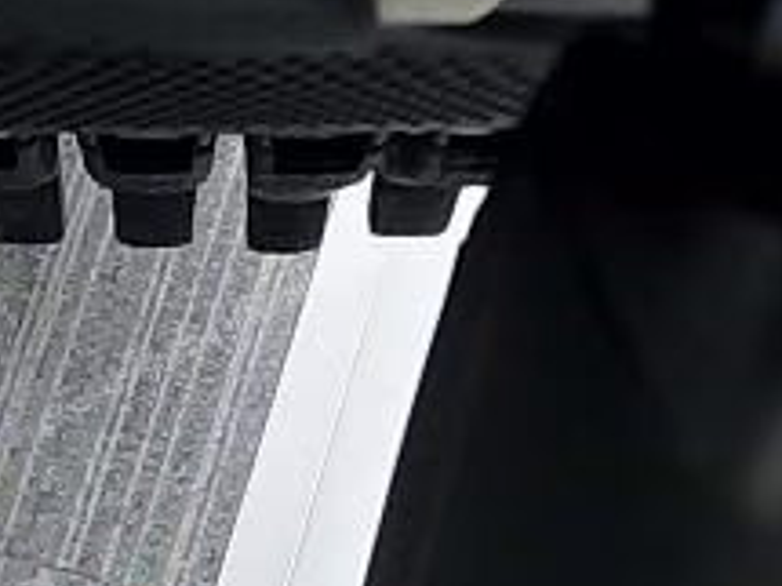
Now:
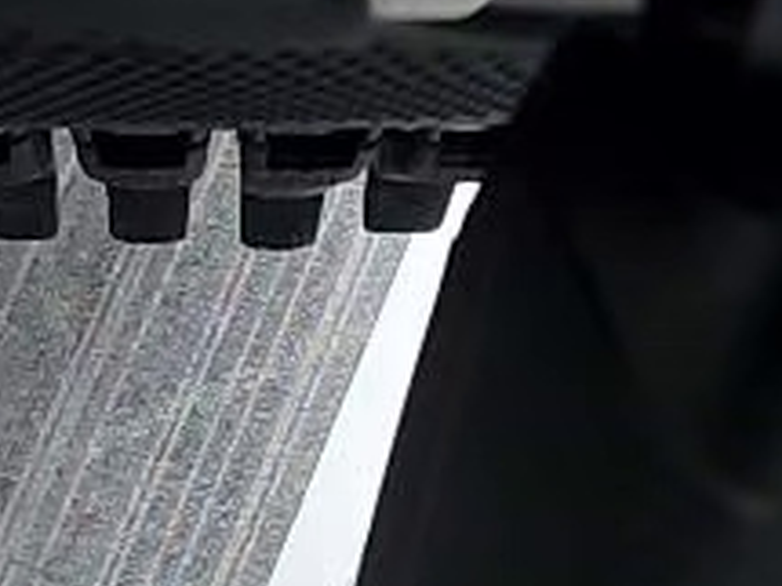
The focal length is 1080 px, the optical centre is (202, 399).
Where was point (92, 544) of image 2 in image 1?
[52, 520]
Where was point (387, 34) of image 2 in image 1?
on the gripper
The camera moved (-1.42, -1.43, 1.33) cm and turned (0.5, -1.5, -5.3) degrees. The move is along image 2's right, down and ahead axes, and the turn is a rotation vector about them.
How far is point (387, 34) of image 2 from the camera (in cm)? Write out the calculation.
Same point in image 1: it moves with the camera, so can't triangulate
Estimated depth ≈ 6.2 cm
